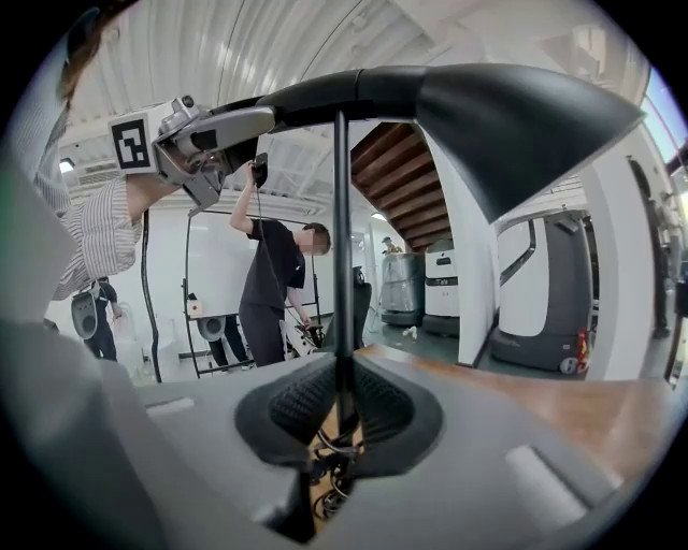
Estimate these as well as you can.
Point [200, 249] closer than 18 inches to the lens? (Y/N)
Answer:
N.
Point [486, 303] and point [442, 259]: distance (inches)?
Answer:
The distance of point [486, 303] from point [442, 259] is about 25.2 inches.
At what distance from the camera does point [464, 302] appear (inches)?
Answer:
Looking through the camera, point [464, 302] is about 35.2 inches away.
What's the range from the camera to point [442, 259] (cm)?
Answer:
From where the picture was taken, point [442, 259] is about 160.3 centimeters away.
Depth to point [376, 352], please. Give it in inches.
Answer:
Looking through the camera, point [376, 352] is about 23.4 inches away.
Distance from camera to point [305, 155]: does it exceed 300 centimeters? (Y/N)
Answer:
N.
